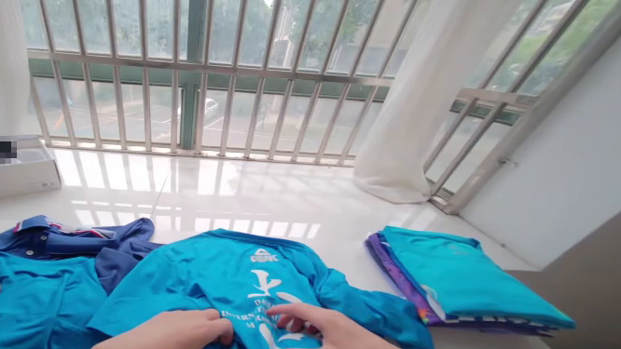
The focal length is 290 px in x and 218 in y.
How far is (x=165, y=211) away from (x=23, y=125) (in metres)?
0.76

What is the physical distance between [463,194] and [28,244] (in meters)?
1.14

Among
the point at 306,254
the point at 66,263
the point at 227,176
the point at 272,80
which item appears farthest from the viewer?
the point at 227,176

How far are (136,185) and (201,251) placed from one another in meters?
0.90

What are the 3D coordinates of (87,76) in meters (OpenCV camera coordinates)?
(-0.741, -0.451, 0.846)

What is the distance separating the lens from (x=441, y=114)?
1.08m

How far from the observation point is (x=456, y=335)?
1.512 feet

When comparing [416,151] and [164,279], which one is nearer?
[164,279]

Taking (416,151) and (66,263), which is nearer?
(66,263)

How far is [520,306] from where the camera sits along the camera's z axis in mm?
463

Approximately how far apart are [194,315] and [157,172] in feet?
3.29

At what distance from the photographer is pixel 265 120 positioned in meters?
1.12

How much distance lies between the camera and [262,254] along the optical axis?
522 millimetres

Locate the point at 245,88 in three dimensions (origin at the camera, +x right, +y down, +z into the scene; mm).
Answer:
(-230, -396, 1029)

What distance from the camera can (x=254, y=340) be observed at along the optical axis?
0.32m

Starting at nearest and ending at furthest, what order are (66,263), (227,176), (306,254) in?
(66,263), (306,254), (227,176)

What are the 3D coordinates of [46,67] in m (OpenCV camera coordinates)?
(-0.915, -0.515, 0.841)

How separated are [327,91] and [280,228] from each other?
0.86 m

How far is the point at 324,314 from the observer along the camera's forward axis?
13.76 inches

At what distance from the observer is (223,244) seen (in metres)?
0.52

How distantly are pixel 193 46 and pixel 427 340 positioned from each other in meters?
1.13

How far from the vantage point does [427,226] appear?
3.577ft
